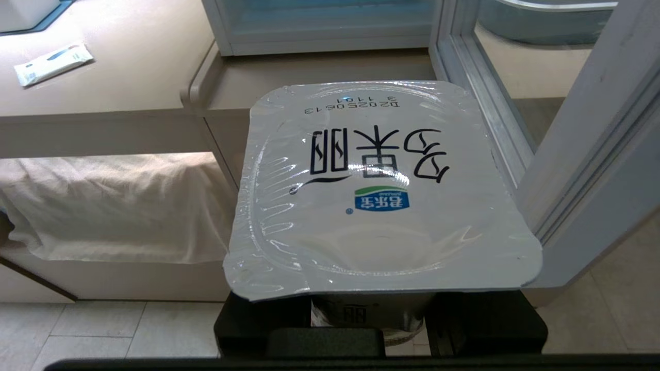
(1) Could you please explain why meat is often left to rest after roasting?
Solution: Resting lets the juices settle back into the meat, so less of them run out when it is carved.
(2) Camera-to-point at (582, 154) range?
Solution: 18.3 cm
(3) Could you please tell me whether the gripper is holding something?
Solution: Yes, it is.
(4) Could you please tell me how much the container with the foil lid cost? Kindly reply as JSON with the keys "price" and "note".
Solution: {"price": null, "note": "The photo doesn't show what the container cost, so I can't tell."}
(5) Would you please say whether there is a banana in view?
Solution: No, there is no banana in the photo.
